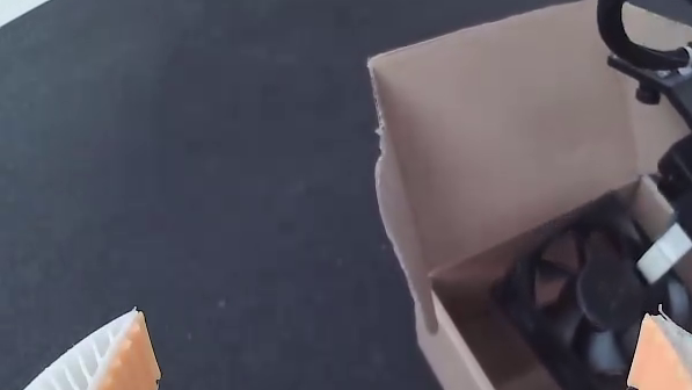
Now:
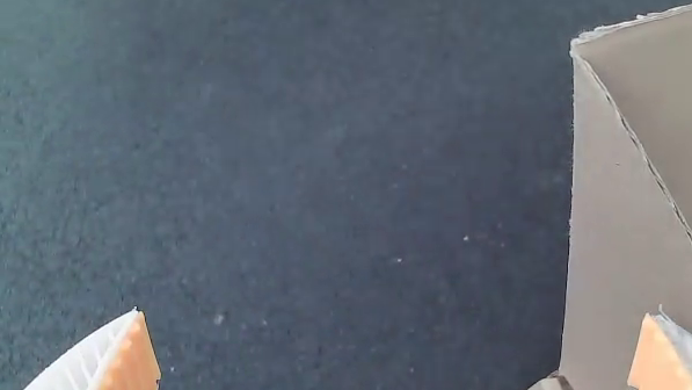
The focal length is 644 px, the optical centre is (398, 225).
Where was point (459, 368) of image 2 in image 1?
[382, 323]
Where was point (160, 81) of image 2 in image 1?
[176, 161]
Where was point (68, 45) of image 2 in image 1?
[105, 137]
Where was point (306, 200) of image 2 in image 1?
[278, 229]
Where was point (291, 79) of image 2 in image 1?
[266, 157]
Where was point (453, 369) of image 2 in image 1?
[378, 324]
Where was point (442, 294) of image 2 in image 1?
[368, 279]
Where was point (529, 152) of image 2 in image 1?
hidden
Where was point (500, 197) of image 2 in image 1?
hidden
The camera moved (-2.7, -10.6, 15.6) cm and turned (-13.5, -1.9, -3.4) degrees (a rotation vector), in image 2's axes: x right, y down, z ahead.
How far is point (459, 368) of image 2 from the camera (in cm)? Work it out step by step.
In image 1: (382, 323)
Lens distortion: small
With the camera's turn undone = (382, 323) rotated by (13.5, 1.9, 3.4) degrees = (402, 170)
Disparity in y = 170 − 368 = -198 px
Pixels from centre = 170 − 225 = -55 px
Depth = (focal length × move down − pixels from centre × move ahead) / disparity = (644 × (-10.6) − (-55) × 15.6) / (-198) = (-6826.4 − (-858)) / (-198) = -5968.4 / (-198) = 30.1 cm
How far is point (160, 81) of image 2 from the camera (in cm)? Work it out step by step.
In image 1: (176, 161)
Lens distortion: too large to triangulate
Depth by eye ≈ 36.6 cm
